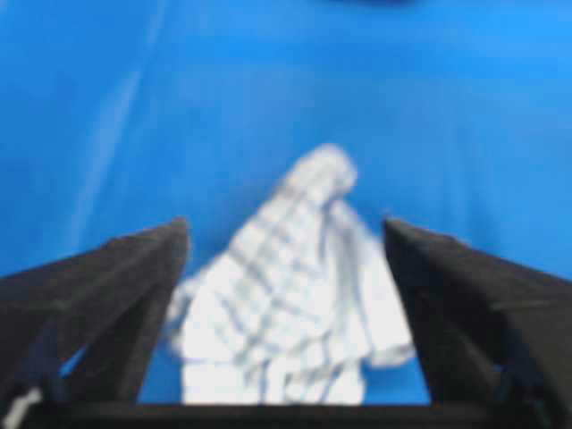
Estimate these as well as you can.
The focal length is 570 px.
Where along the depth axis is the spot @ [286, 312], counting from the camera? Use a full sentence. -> From where the picture was taken, the spot @ [286, 312] is about 34.3cm away.
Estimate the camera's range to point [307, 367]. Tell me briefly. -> Point [307, 367] sits 33.5cm from the camera.
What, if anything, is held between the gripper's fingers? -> The gripper doesn't appear to be holding anything, though a crumpled cloth lies between and beyond its fingers.
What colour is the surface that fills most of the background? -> It is blue.
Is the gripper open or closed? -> The gripper is open.
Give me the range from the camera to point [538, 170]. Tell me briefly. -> The camera sees point [538, 170] at a depth of 43.8cm.
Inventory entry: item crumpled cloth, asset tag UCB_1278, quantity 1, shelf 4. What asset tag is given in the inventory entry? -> UCB_1278
